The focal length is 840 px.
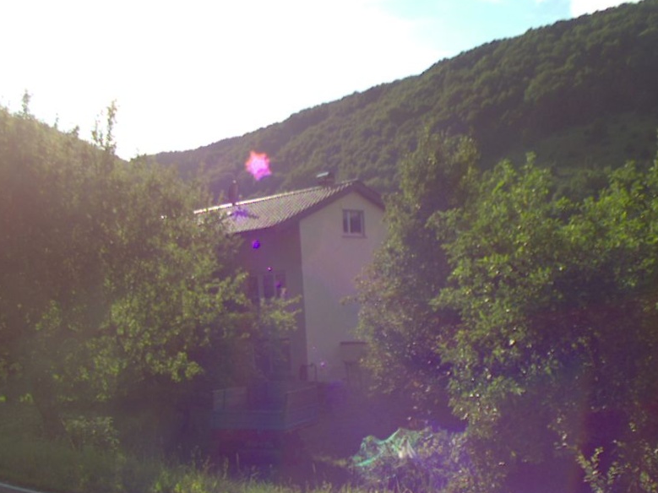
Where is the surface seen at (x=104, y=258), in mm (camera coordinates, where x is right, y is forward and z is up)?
(-3989, 14823, -219)

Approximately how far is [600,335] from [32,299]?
9.00 meters

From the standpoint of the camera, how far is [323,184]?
1470 inches

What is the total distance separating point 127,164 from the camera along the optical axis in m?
16.3

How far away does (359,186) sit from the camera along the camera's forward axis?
35.9 m

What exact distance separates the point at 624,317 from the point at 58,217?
9228 millimetres

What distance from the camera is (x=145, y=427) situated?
2356 cm

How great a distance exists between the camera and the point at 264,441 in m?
17.6

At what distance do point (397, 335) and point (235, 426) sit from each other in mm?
4992

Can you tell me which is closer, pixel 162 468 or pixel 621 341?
pixel 621 341

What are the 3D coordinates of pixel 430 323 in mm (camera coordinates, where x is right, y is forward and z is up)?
(2623, 21937, -1955)

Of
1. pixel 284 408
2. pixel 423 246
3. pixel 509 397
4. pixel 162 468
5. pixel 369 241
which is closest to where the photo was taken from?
pixel 509 397

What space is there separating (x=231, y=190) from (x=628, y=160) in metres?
30.7

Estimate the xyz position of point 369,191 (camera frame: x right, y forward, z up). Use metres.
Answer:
(1.70, 36.41, 2.26)

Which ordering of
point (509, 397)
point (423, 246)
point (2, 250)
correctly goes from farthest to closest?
1. point (423, 246)
2. point (2, 250)
3. point (509, 397)

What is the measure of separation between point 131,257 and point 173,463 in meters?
5.02

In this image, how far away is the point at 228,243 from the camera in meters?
31.8

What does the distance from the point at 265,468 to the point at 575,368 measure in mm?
11566

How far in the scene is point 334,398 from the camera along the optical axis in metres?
28.2

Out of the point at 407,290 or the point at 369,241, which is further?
the point at 369,241

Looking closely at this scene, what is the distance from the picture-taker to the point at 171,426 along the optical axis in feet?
77.4

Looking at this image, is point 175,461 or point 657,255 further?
point 175,461

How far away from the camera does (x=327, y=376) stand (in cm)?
3397
